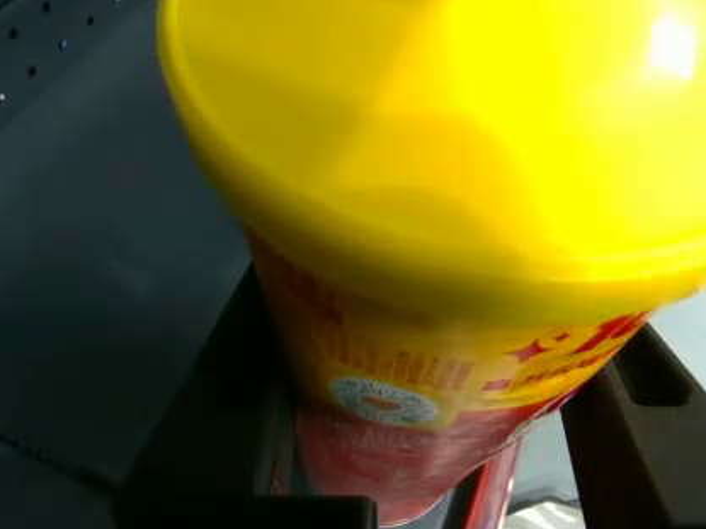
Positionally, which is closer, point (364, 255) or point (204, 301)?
point (364, 255)

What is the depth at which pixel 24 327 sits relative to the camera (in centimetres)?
25.7

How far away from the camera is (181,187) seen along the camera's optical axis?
0.301 metres

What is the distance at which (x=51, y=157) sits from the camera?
306mm

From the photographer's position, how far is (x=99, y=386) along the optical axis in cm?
24.6

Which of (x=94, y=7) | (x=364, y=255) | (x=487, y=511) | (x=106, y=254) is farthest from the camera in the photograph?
(x=94, y=7)

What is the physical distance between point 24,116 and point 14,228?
0.251ft

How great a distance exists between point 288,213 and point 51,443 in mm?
233

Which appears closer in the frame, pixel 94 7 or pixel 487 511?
pixel 487 511

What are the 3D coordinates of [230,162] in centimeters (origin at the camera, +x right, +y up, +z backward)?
(-1.1, 0.9, -4.9)

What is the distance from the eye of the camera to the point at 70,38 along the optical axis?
1.094ft

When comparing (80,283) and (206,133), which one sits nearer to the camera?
(206,133)

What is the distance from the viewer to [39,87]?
12.86 inches

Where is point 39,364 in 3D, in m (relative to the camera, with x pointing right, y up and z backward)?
(-0.136, -0.044, -0.249)

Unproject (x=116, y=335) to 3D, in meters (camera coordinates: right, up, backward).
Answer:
(-0.107, -0.033, -0.258)

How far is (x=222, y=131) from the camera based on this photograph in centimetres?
5.0

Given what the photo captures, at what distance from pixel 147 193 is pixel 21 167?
2.69 inches

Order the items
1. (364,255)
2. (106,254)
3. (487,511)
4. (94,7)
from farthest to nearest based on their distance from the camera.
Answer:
(94,7)
(106,254)
(487,511)
(364,255)

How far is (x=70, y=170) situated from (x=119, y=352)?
111mm

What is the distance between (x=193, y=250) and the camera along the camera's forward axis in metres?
0.283

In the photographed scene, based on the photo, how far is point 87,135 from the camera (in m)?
0.315

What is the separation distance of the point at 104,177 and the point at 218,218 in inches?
2.62

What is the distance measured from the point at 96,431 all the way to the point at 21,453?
0.095 feet
